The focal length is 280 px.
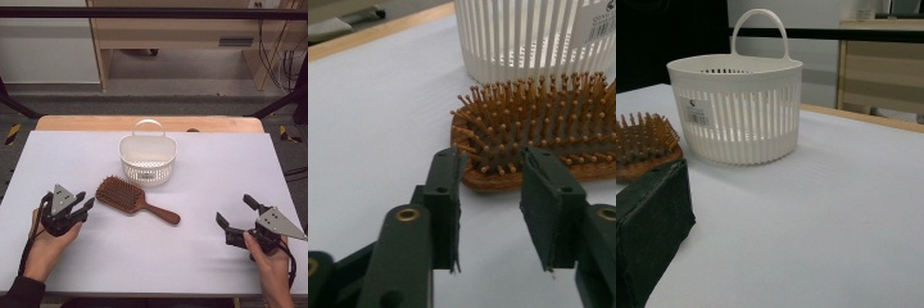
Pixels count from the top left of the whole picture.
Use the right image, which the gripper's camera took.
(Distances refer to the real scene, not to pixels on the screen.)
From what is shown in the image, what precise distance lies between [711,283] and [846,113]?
1.333 ft

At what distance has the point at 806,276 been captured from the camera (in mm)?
177

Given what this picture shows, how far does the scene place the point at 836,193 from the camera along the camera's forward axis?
259 mm

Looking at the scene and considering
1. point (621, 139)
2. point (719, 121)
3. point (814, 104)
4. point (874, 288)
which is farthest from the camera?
point (814, 104)

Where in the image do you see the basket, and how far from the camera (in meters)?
[737, 109], 0.282 meters

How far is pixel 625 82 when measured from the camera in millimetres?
973

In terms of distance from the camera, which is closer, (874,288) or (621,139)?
(874,288)

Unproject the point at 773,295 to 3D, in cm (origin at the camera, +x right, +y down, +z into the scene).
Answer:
(0.2, 8.5, 16.7)

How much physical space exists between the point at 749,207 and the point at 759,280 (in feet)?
0.255

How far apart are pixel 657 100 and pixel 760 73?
376 mm

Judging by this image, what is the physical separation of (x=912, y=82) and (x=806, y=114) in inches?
41.36

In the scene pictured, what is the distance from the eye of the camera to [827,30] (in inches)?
44.02

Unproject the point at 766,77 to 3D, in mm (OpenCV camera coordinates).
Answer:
(-3, -73, 267)

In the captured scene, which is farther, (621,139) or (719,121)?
(621,139)

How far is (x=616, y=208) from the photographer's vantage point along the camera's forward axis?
68 mm

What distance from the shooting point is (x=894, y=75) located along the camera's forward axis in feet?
4.286

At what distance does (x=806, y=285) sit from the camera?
172 mm

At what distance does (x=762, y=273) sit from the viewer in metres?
0.182

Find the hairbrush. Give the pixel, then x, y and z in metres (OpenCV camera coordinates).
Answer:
(637,145), at (-0.139, -0.009, 0.301)
